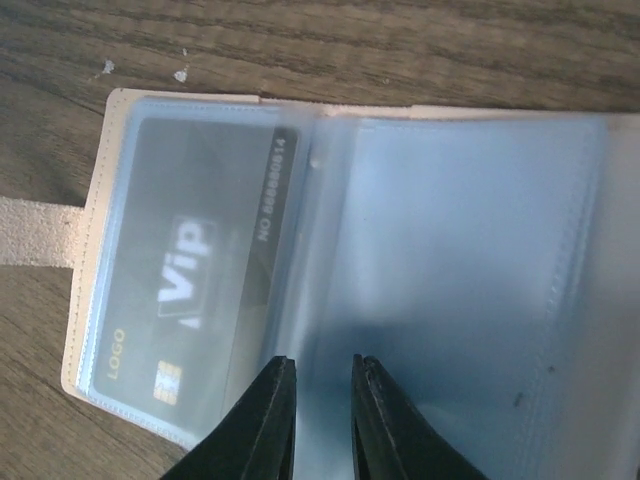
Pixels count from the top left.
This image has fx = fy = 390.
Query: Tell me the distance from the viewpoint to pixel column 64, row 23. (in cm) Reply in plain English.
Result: It's 14.8 cm away.
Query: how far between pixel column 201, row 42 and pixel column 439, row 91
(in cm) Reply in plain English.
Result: Roughly 7.9 cm in a straight line.
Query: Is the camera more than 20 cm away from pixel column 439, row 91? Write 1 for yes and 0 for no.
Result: 0
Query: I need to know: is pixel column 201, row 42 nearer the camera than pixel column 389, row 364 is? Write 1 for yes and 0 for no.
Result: 0
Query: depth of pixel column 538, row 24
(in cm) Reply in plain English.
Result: It's 9.4 cm away.
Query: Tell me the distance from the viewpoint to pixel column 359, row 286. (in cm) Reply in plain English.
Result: 9.8 cm, roughly.
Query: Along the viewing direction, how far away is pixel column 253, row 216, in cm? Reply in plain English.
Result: The depth is 10.8 cm.
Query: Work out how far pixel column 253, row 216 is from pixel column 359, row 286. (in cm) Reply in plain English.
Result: Best guess: 3.5 cm.
